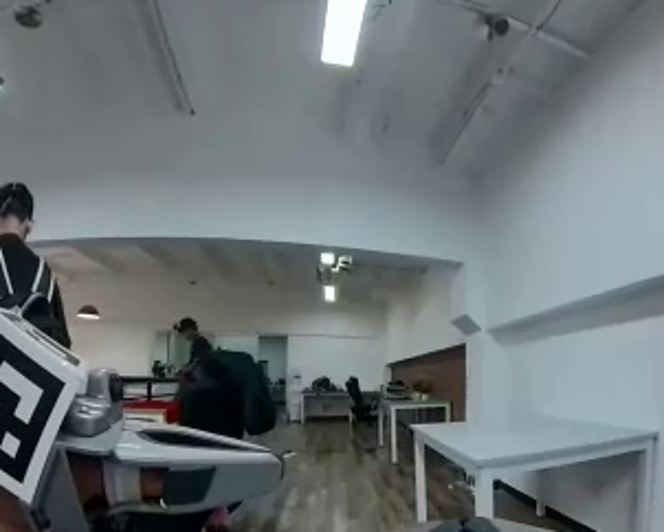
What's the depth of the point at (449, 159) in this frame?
325.8 cm
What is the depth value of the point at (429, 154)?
340.4 cm
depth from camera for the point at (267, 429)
173.9 cm
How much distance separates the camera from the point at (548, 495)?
157.8 cm
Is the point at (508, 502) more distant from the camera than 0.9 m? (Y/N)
Y
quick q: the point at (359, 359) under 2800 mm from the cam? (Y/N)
N
